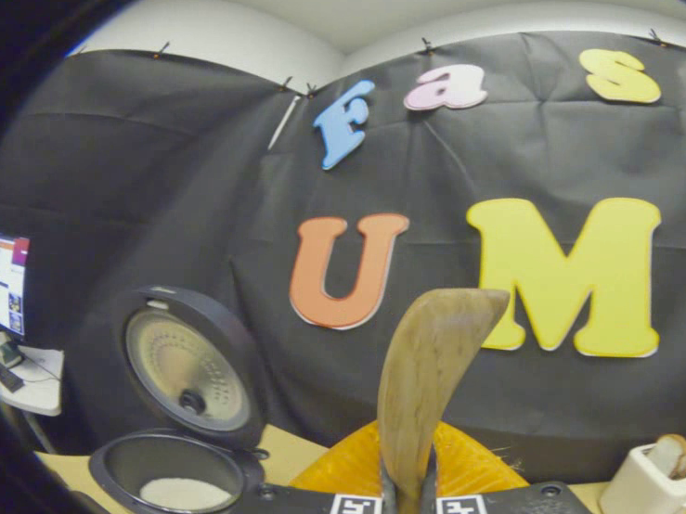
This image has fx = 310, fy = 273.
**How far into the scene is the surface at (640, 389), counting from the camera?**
approx. 0.251 m

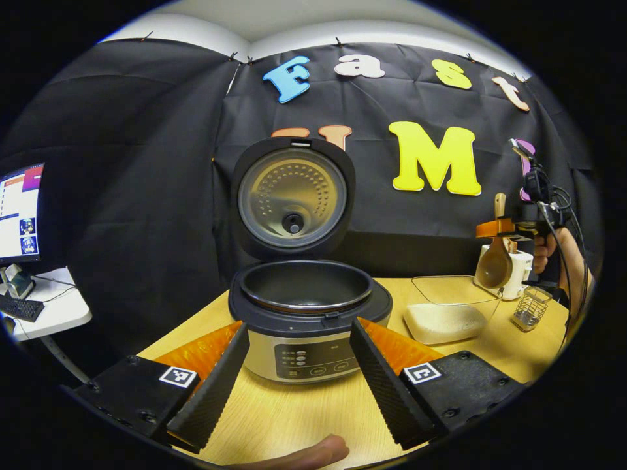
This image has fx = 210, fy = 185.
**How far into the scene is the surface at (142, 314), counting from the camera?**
approx. 0.517 m

